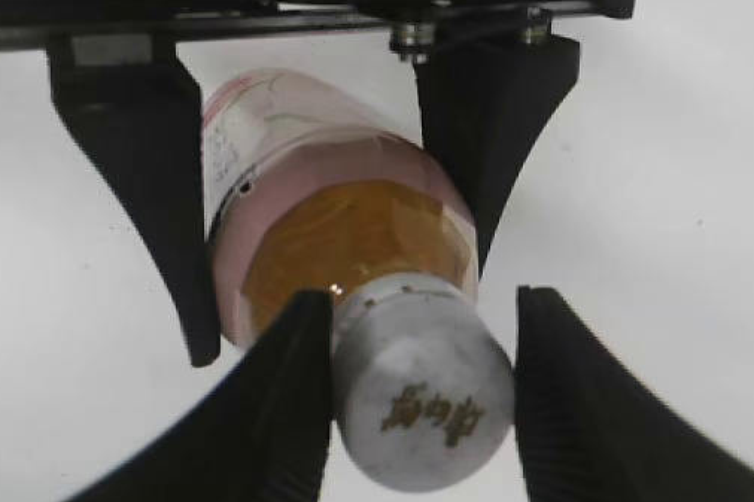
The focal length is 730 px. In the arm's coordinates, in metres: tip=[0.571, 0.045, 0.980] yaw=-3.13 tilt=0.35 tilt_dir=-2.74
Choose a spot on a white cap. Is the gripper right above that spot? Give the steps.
White cap: at (423, 407)
Where the gripper would land: (426, 347)
Offset right in the image ≈ -0.004 m
Offset up in the image ≈ -0.004 m
Image right, in the arm's axes = (cos(yaw), sin(yaw)) = (cos(-3.13), sin(-3.13)) = (-1.000, -0.012)
Image up, in the arm's axes = (-sin(yaw), cos(yaw)) = (0.012, -1.000)
Move = offset right × image right + offset up × image up = -0.004 × (-1.000, -0.012) + (-0.004) × (0.012, -1.000) = (0.004, 0.004) m
Target = tip + move = (0.571, 0.045) + (0.004, 0.004) = (0.575, 0.049) m
Length of the move = √(0.004² + 0.004²) = 0.006 m
Lined up (within 0.02 m)? 0.006 < 0.02, so yes
